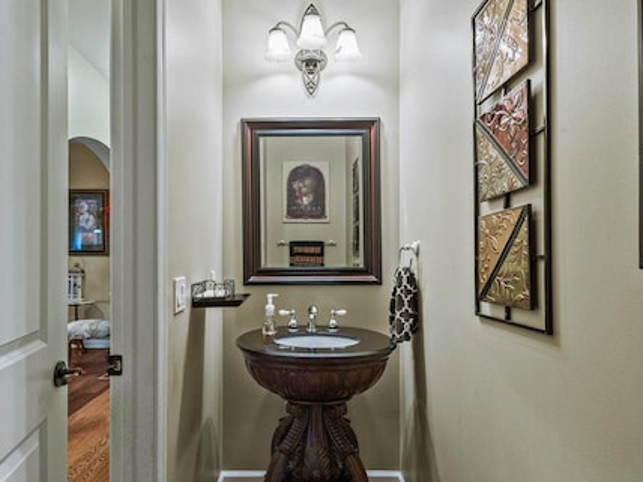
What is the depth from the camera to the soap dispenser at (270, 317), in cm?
215.0
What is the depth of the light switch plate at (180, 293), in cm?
159.9
